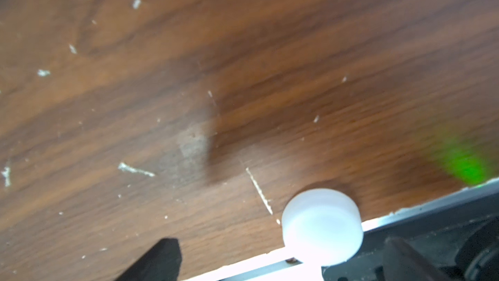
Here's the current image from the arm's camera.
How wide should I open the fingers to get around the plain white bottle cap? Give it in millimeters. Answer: Width-wise, the plain white bottle cap comes in at 38 millimetres.
